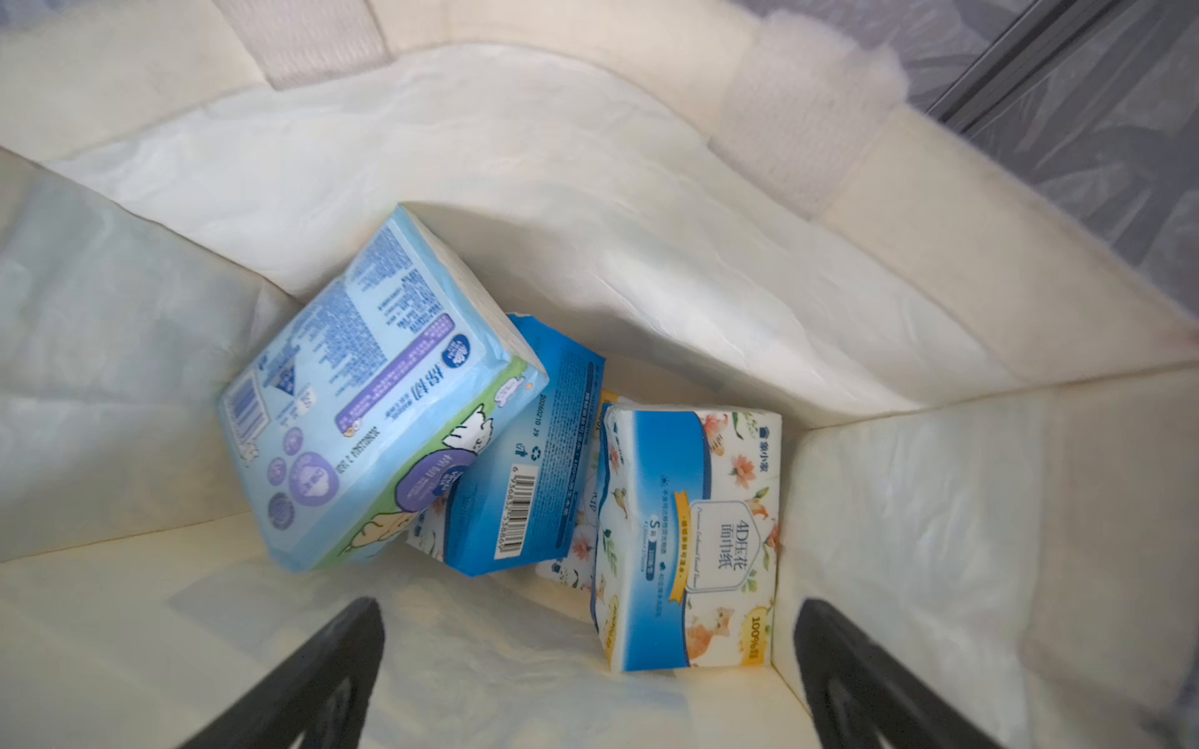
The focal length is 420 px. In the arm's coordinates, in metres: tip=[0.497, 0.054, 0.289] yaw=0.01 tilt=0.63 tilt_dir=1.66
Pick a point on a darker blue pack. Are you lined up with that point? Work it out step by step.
Darker blue pack: at (519, 467)
Where the gripper would land if lowered vertically: (603, 513)
Error right in the picture ≈ -0.046 m
Error up in the picture ≈ 0.025 m
Picture right, in the arm's axes = (cos(yaw), sin(yaw)) = (cos(0.01), sin(0.01)) = (1.000, 0.010)
Picture up, in the arm's axes = (-sin(yaw), cos(yaw)) = (-0.010, 1.000)
Move = error right × picture right + error up × picture up = -0.046 × (1.000, 0.010) + 0.025 × (-0.010, 1.000) = (-0.046, 0.025) m
New position = tip + move = (0.497, 0.054) + (-0.046, 0.025) = (0.451, 0.079) m
Distance to move = √((-0.046)² + 0.025²) = 0.052 m
Lined up (within 0.02 m)? 0.052 ≥ 0.02, so no
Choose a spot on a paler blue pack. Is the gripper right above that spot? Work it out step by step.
Paler blue pack: at (382, 401)
Where the gripper would land if lowered vertically: (603, 513)
Error right in the picture ≈ -0.092 m
Error up in the picture ≈ 0.053 m
Picture right, in the arm's axes = (cos(yaw), sin(yaw)) = (cos(0.01), sin(0.01)) = (1.000, 0.010)
Picture up, in the arm's axes = (-sin(yaw), cos(yaw)) = (-0.010, 1.000)
Move = error right × picture right + error up × picture up = -0.092 × (1.000, 0.010) + 0.053 × (-0.010, 1.000) = (-0.093, 0.052) m
New position = tip + move = (0.497, 0.054) + (-0.093, 0.052) = (0.404, 0.106) m
Distance to move = √((-0.093)² + 0.052²) = 0.107 m
Lined up (within 0.02 m)? 0.107 ≥ 0.02, so no
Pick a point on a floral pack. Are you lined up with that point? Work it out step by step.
Floral pack: at (687, 537)
Where the gripper would land if lowered vertically: (603, 513)
Error right in the picture ≈ 0.044 m
Error up in the picture ≈ -0.006 m
Picture right, in the arm's axes = (cos(yaw), sin(yaw)) = (cos(0.01), sin(0.01)) = (1.000, 0.010)
Picture up, in the arm's axes = (-sin(yaw), cos(yaw)) = (-0.010, 1.000)
Move = error right × picture right + error up × picture up = 0.044 × (1.000, 0.010) + (-0.006) × (-0.010, 1.000) = (0.044, -0.006) m
New position = tip + move = (0.497, 0.054) + (0.044, -0.006) = (0.541, 0.048) m
Distance to move = √(0.044² + (-0.006)²) = 0.044 m
Lined up (within 0.02 m)? 0.044 ≥ 0.02, so no
